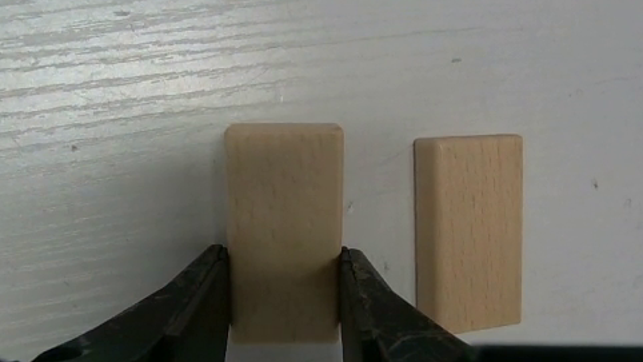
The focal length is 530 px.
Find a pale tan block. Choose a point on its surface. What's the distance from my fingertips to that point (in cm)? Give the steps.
Where the fingertips would meet: pixel (285, 260), depth: about 14.9 cm
Pale tan block: pixel (283, 168), depth: about 13.0 cm
Forward = object depth - fingertip depth = 13.0 - 14.9 = -1.9 cm
Right of the fingertips: about 0.0 cm
Down from the fingertips: about -2.5 cm
Straight-line distance = sqrt(forward^2 + right^2 + down^2) = sqrt((-1.9)^2 + 0.0^2 + (-2.5)^2) = 3.1 cm
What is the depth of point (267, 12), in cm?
14.7
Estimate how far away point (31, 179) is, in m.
0.136
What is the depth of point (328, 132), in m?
0.129
